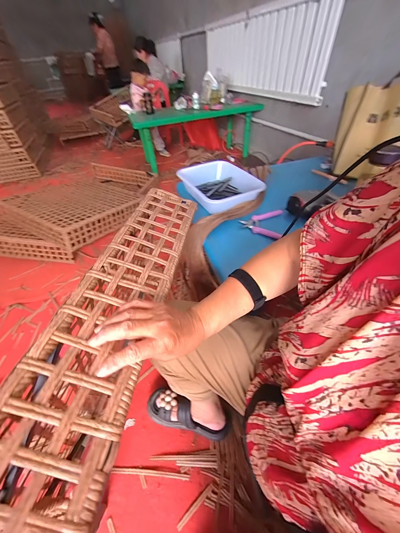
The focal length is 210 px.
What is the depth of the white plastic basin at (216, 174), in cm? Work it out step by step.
Endpoints: (184, 187), (266, 187)
Actual size: about 29.2 cm
Size in the image = 266 - 184 = 82 px
Distance = focal length * actual size / size in the image = 210 * 29.2 / 82 = 74.8 cm
